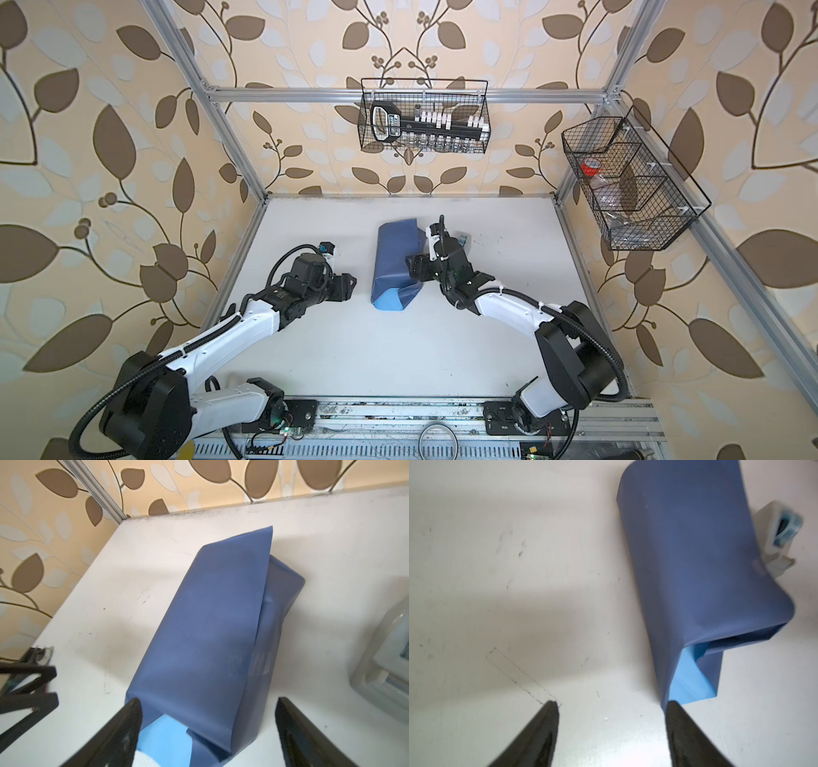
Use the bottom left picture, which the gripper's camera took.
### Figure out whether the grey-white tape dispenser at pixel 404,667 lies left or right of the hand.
Right

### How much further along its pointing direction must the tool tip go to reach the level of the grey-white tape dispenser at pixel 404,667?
2.1 inches

